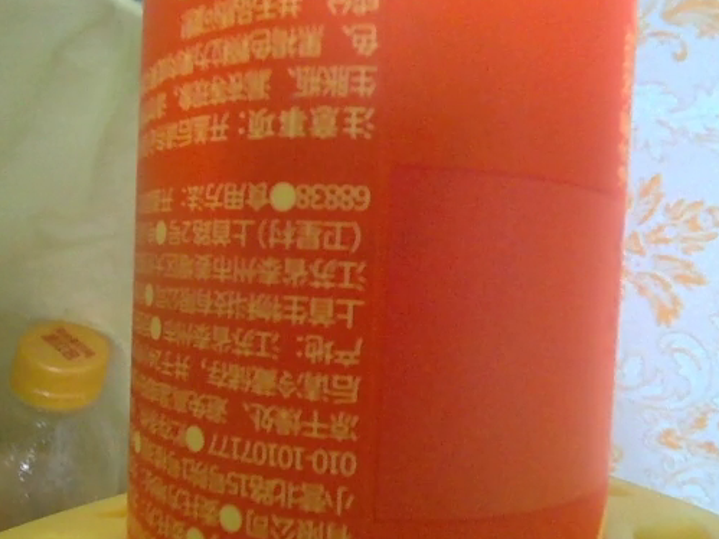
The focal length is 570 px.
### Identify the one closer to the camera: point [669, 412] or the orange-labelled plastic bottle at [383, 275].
orange-labelled plastic bottle at [383, 275]

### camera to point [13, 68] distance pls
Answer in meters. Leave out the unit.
0.111

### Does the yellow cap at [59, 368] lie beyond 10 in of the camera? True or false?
False.

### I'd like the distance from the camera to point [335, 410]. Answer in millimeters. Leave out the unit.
45

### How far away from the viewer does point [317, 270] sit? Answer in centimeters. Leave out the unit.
4.5

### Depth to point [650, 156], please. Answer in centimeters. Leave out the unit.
20.8

